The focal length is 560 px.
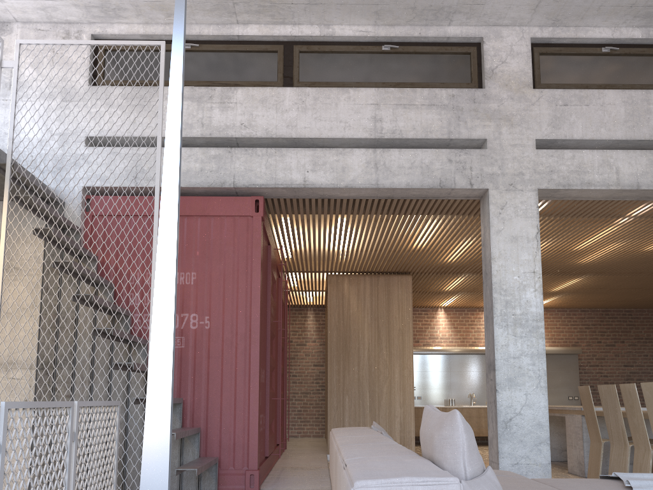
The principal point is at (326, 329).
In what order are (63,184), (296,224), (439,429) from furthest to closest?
(296,224) > (63,184) > (439,429)

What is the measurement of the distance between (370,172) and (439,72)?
4.76 ft

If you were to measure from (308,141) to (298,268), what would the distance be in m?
3.66

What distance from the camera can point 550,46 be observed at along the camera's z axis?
6.28 metres

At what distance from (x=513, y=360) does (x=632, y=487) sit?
7.47ft

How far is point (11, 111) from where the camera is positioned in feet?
16.3

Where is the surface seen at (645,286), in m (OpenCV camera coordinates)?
(6.36, -0.85, 11.16)

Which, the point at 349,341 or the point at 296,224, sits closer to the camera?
the point at 296,224

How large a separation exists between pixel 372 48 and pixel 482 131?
5.06 ft

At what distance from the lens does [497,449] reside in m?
5.67

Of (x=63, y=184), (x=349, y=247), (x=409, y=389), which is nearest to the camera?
(x=63, y=184)

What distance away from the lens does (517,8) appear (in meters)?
5.92

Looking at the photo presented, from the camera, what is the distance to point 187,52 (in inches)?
245

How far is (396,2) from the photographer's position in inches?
229

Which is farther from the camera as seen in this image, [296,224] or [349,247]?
[349,247]

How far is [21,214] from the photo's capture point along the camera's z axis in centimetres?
587

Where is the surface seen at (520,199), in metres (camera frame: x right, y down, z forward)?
(2.06, -1.38, 5.96)

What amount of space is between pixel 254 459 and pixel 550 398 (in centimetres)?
958

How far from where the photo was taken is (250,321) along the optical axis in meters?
5.88

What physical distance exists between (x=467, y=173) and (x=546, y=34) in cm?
186

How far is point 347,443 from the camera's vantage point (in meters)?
2.94

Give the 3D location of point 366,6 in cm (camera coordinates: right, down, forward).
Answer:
(42, -340, 589)

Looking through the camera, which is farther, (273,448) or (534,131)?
(273,448)
